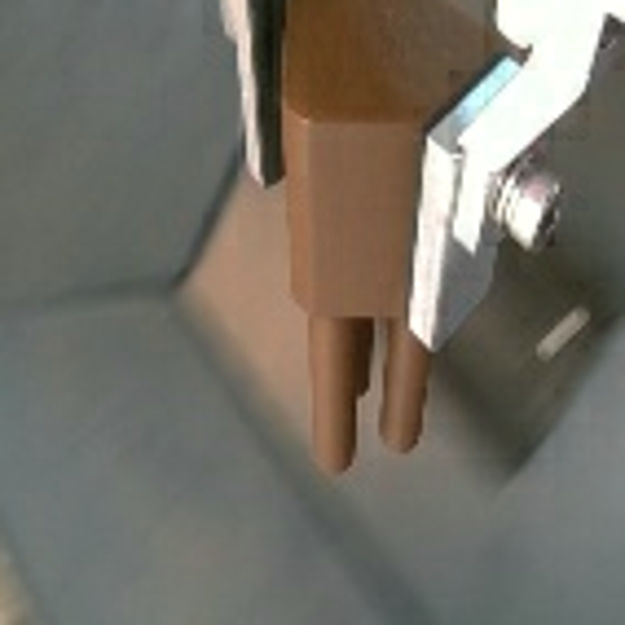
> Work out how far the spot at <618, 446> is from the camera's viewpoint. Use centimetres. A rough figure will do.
41 cm.
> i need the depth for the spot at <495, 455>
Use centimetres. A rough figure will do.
42 cm.
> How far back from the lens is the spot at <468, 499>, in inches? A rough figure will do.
18 in.
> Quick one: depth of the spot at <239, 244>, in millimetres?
570 mm.
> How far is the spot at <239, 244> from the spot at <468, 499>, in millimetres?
241 mm.
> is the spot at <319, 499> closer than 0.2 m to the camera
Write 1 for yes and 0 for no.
0
